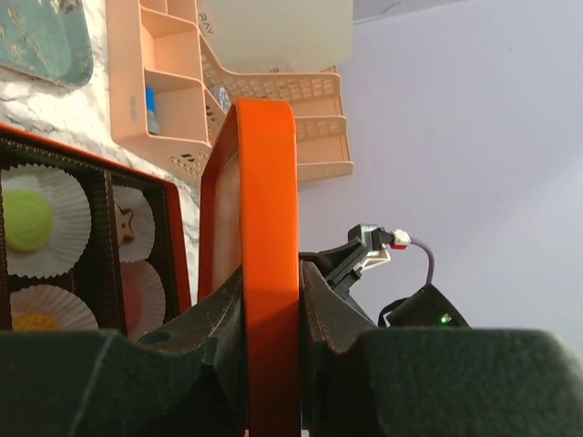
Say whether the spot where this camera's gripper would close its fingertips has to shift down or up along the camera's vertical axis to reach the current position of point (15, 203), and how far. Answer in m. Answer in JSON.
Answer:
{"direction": "up", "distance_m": 0.032}

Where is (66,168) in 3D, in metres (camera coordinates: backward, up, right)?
(-0.267, 0.041, -0.172)

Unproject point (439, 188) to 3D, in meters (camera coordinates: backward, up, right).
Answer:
(-0.689, 0.066, 0.281)

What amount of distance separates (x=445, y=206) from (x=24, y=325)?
0.658 m

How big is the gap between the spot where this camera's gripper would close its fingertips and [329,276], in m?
0.170

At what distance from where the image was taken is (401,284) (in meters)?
0.669

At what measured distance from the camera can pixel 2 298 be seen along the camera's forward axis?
193 millimetres

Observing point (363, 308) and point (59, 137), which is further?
point (363, 308)

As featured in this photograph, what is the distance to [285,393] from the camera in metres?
0.099

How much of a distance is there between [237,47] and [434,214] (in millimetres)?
464

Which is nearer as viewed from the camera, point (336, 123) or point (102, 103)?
point (102, 103)

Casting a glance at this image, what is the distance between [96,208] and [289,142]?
9.70 inches

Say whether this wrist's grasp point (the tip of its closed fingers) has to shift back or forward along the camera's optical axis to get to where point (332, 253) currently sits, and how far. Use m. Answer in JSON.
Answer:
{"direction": "forward", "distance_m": 0.173}

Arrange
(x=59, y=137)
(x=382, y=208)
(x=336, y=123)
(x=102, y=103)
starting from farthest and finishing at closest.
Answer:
1. (x=382, y=208)
2. (x=336, y=123)
3. (x=102, y=103)
4. (x=59, y=137)

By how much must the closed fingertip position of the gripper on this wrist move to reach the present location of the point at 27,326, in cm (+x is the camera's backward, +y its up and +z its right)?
(-9.3, -5.2, -17.6)

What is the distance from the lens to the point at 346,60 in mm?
676

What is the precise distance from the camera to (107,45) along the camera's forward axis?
1.341 ft

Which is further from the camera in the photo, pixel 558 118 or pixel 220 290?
pixel 558 118

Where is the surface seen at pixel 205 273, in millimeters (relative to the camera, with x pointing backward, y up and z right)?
(-262, -37, -66)

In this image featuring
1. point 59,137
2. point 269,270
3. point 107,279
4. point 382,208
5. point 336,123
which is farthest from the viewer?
point 382,208

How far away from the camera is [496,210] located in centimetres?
67.2

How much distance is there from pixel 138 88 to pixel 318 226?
41.1 centimetres

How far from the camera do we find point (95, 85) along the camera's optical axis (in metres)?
0.378

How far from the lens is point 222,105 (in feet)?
1.922

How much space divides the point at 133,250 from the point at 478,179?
62.0 cm

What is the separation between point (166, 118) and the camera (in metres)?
0.453

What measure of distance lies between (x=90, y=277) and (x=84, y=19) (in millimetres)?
251
